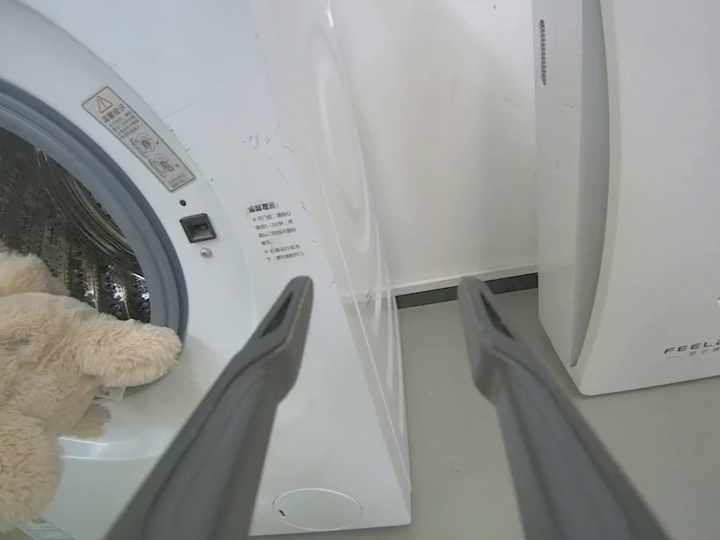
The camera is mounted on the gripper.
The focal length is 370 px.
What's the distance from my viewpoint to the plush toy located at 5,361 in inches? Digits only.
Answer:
11.0
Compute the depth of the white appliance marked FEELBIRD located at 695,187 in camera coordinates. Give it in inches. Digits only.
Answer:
15.4
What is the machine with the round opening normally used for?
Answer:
Washing clothes
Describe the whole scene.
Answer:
A white front-loading machine stands on the left with a fluffy tan stuffed toy partly in its round opening. Another white appliance stands on the right, with a white wall and grey floor visible between them. Two grey gripper fingers reach in from the bottom of the view.
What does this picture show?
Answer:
A tan plush toy hangs out of the open door of a white front-loading washing machine, with two grey gripper fingers in the foreground.
